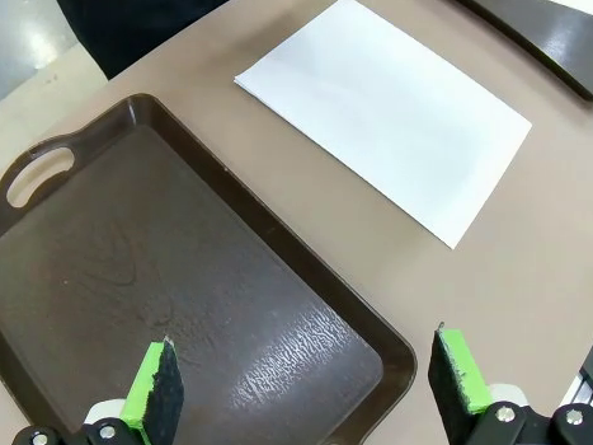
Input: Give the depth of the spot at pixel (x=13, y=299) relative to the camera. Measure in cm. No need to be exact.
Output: 38 cm
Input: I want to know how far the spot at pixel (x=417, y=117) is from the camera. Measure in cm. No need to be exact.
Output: 49 cm
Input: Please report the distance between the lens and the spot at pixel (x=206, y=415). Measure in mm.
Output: 357 mm
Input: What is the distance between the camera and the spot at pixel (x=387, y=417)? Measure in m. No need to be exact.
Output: 0.37 m
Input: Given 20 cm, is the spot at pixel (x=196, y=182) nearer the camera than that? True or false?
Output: false
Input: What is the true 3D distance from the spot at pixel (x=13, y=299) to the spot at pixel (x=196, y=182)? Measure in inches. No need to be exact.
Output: 8 in
